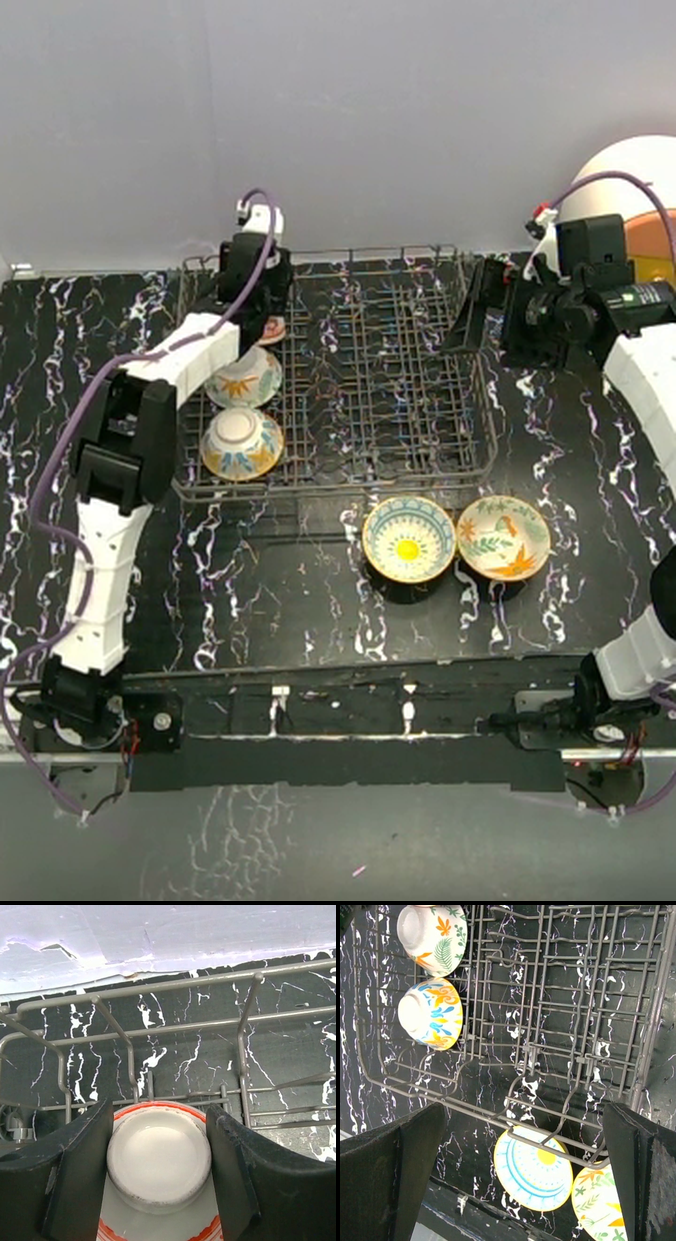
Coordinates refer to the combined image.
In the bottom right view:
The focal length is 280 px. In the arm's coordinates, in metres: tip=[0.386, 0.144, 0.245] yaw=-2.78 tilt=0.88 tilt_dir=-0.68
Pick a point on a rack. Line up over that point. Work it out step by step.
Rack: at (594, 989)
Spot straight below the gripper: (620, 1065)
Error right in the picture ≈ -0.036 m
Error up in the picture ≈ 0.095 m
Picture right, in the arm's axes = (cos(yaw), sin(yaw)) = (cos(-2.78), sin(-2.78)) = (-0.935, -0.354)
Picture up, in the arm's axes = (-sin(yaw), cos(yaw)) = (0.354, -0.935)
Move = error right × picture right + error up × picture up = -0.036 × (-0.935, -0.354) + 0.095 × (0.354, -0.935) = (0.067, -0.076) m
Target = tip + move = (0.386, 0.144) + (0.067, -0.076) = (0.453, 0.068) m
Length of the move = √(0.067² + (-0.076)²) = 0.101 m
Already lined up (within 0.02 m)? 0.101 ≥ 0.02, so no
